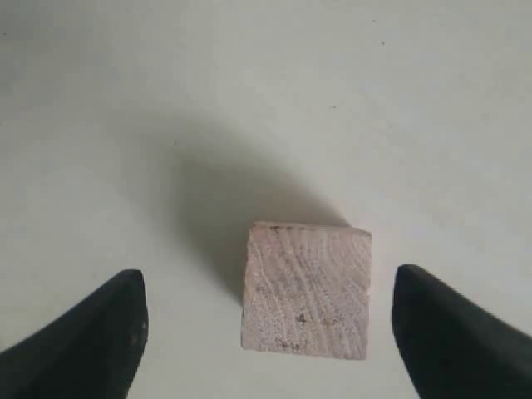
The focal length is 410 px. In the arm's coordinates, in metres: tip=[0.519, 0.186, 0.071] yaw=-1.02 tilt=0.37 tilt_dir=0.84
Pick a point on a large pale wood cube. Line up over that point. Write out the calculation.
Large pale wood cube: pixel (307, 272)
Going straight down, the gripper lands at: (277, 268)
Offset right in the image ≈ 0.013 m
Offset up in the image ≈ -0.001 m
Image right, in the arm's axes = (cos(yaw), sin(yaw)) = (cos(-1.02), sin(-1.02)) = (0.523, -0.852)
Image up, in the arm's axes = (-sin(yaw), cos(yaw)) = (0.852, 0.523)
Move = offset right * image right + offset up * image up = 0.013 * (0.523, -0.852) + (-0.001) * (0.852, 0.523) = (0.006, -0.012) m
Goal = tip + move = (0.519, 0.186) + (0.006, -0.012) = (0.525, 0.174) m
Length of the move = sqrt(0.006^2 + (-0.012)^2) = 0.013 m
Lined up before the move (within 0.02 m)? 0.013 < 0.02, so yes
